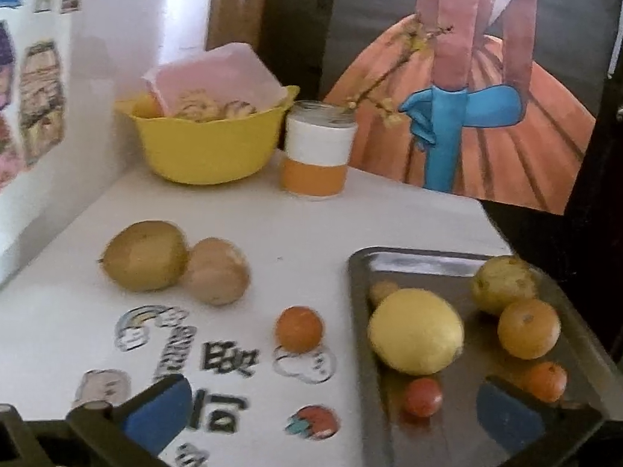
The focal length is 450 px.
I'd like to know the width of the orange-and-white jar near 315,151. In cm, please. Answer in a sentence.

The breadth of the orange-and-white jar near 315,151 is about 8.0 cm.

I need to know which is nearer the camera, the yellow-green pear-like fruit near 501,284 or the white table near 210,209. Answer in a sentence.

When the yellow-green pear-like fruit near 501,284 and the white table near 210,209 are compared by distance to the camera, the closer is the yellow-green pear-like fruit.

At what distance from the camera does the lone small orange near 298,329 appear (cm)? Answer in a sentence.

Measured from the camera, the lone small orange near 298,329 is 29.2 cm away.

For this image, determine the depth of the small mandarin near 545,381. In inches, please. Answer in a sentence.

The distance from the camera to the small mandarin near 545,381 is 10.8 in.

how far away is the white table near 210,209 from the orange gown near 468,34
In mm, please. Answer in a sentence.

The distance separating the orange gown near 468,34 and the white table near 210,209 is roughly 622 mm.

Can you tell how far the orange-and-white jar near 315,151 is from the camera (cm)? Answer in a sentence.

From the lens, the orange-and-white jar near 315,151 is about 50.4 cm away.

